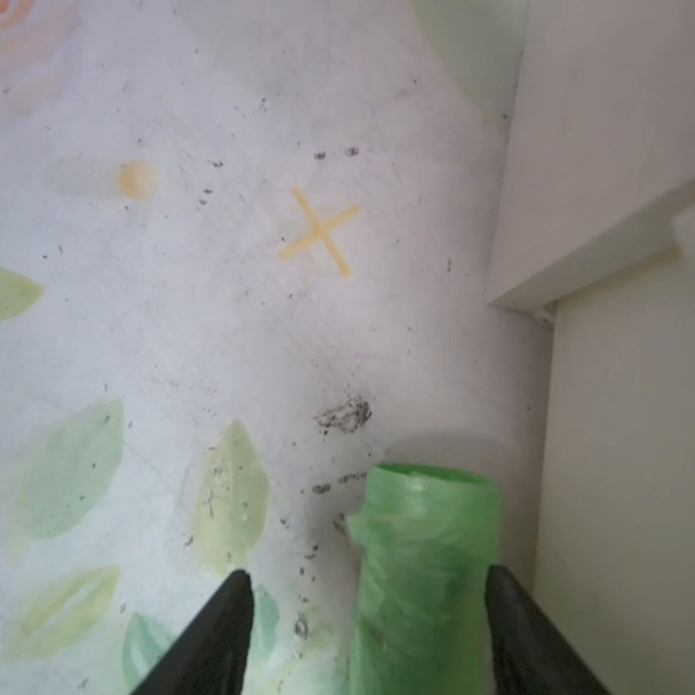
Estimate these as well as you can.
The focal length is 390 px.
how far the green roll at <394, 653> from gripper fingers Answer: 1.6 centimeters, roughly.
